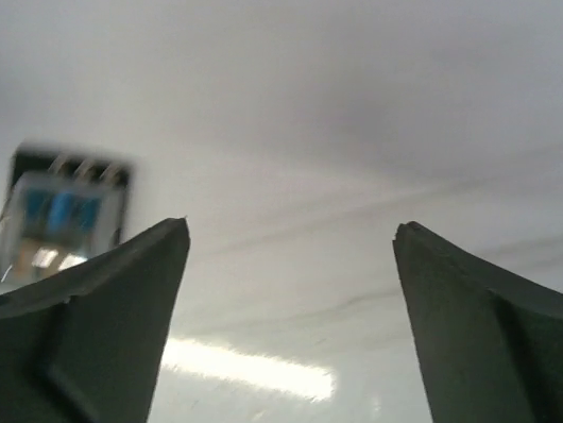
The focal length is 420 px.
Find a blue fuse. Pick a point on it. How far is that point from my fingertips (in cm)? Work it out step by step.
Where the fingertips would meet: pixel (283, 229), depth ≈ 14.9 cm
Blue fuse: pixel (58, 218), depth ≈ 23.9 cm
Ahead = object depth − fingertip depth = 23.9 − 14.9 = 9.0 cm
Right of the fingertips ≈ -13.3 cm
Down from the fingertips ≈ 0.5 cm
Total distance = √(ahead² + right² + down²) = √(9.0² + (-13.3)² + 0.5²) = 16.1 cm
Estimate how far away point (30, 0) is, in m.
0.243
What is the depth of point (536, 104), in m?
0.240
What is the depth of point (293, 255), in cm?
24.6
